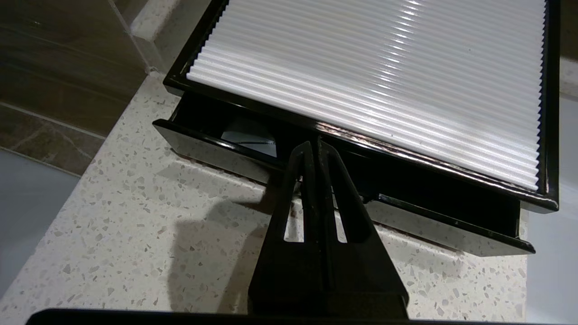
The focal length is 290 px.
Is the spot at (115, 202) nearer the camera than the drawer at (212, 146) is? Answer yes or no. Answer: No.
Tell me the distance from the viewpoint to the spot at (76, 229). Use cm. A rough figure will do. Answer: Approx. 19 centimetres.
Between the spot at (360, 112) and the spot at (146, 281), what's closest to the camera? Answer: The spot at (360, 112).
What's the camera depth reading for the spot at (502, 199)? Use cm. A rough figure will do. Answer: Approx. 15 centimetres.
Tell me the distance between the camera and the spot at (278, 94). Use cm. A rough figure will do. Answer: Approx. 16 centimetres.
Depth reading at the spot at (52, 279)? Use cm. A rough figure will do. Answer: Approx. 18 centimetres.
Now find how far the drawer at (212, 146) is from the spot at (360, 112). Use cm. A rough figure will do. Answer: Approx. 8 centimetres.
